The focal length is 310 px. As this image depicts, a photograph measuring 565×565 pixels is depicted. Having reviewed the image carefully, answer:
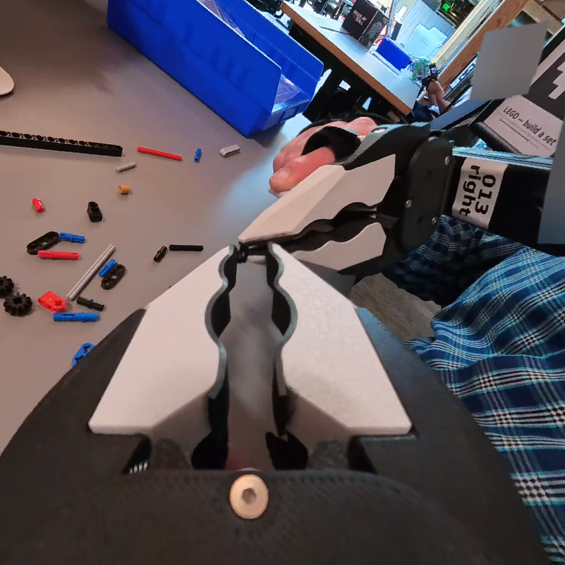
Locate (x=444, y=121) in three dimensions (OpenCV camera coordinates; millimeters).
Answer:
(893, -917, 1864)

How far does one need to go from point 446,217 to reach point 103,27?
1.763 feet

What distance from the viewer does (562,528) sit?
0.149 meters

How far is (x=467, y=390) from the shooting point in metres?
0.224

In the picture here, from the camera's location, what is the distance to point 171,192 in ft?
0.982

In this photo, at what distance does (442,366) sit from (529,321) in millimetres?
66

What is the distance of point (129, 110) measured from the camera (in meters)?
0.341

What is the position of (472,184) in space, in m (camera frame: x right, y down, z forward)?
(0.119, -0.063, 0.214)

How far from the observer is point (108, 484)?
0.048 metres

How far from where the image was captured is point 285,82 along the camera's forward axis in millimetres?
555

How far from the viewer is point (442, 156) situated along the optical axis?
20.8 centimetres

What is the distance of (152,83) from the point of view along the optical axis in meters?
0.404

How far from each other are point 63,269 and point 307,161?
0.174 meters

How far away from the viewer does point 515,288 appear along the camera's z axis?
27.2 centimetres

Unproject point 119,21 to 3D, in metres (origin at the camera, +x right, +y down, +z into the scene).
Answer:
(-0.235, -0.375, 0.420)
